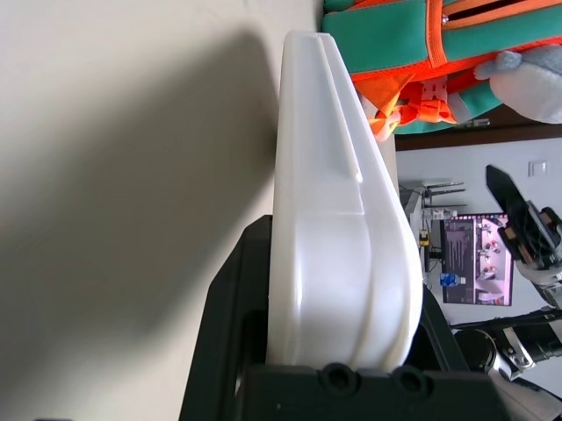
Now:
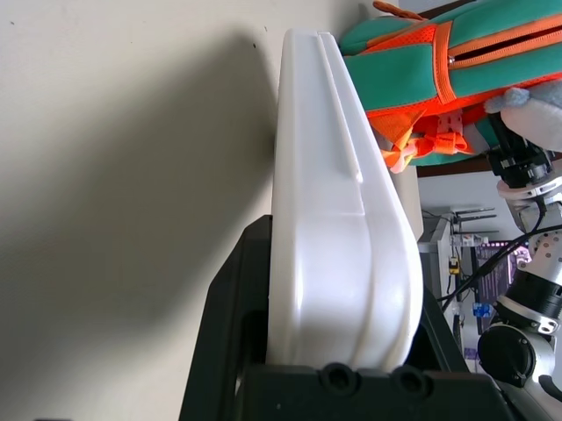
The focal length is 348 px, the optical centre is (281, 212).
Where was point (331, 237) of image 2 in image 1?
moved
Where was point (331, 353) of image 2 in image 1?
moved
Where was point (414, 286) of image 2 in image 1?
on the gripper
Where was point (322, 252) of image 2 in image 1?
moved
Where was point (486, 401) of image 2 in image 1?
on the gripper
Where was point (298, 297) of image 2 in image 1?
moved
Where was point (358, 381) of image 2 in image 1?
on the gripper
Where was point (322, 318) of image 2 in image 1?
moved
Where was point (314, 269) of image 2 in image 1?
moved
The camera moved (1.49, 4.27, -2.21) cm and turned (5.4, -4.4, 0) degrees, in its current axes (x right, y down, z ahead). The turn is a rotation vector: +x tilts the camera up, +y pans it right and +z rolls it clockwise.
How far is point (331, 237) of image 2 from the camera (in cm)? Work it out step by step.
In image 1: it moved, so can't triangulate
Depth by eye ≈ 7.6 cm
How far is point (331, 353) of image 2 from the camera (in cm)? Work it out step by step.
In image 1: it moved, so can't triangulate
Depth by eye ≈ 7.2 cm
